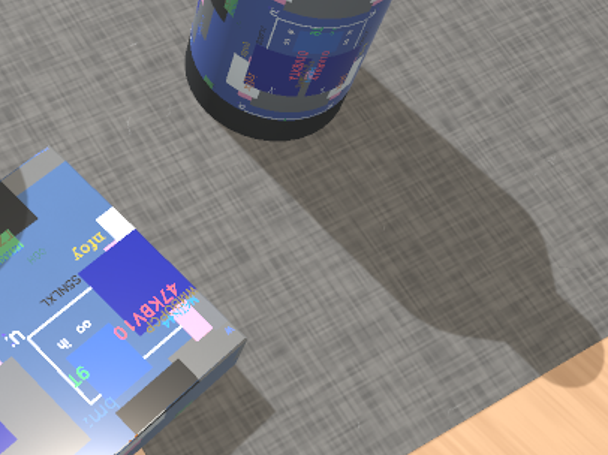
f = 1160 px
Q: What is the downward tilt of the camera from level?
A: 58 degrees
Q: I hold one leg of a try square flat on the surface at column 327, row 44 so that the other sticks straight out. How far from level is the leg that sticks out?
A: 0 degrees
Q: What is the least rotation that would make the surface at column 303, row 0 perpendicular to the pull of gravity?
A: 90 degrees
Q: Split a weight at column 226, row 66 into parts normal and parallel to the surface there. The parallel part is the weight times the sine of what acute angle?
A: 90 degrees
